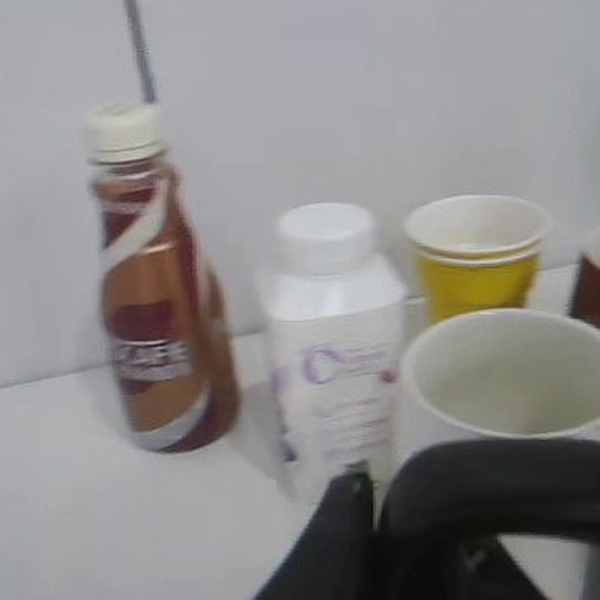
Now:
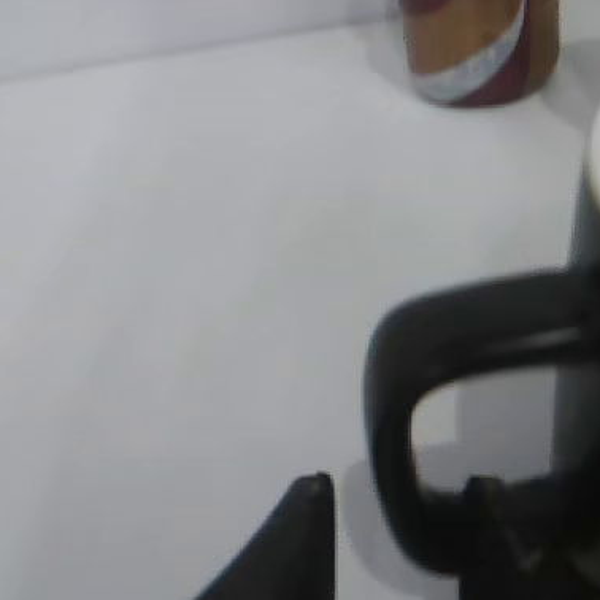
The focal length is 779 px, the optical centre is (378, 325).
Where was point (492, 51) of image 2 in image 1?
[188, 415]
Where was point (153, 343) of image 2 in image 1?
out of view
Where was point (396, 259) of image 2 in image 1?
[118, 597]
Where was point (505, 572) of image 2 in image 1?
on the gripper
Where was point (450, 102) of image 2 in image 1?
[161, 449]
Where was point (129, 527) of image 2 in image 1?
out of view
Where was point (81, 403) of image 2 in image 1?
out of view
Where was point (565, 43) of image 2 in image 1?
[248, 388]
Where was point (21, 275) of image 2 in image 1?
out of view
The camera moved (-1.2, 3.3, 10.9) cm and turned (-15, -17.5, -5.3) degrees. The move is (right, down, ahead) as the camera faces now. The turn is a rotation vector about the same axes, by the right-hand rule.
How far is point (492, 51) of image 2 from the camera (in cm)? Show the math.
Match in image 1: (188, 415)
Lens distortion: small
Without the rotation = (188, 415) rotated by (15, 17.5, 5.3) degrees = (432, 202)
Disparity in y = 202 - 51 = 151 px
Pixels from centre = 202 - 325 = -123 px
Depth = (focal length * move down - pixels from centre * move ahead) / disparity = (779 * 3.3 - (-123) * 10.9) / 151 = (2570.7 - (-1340.7)) / 151 = 3911.4 / 151 = 25.9 cm
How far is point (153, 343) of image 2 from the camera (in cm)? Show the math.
Match in image 1: out of view, so can't triangulate
Depth ≈ 21.2 cm
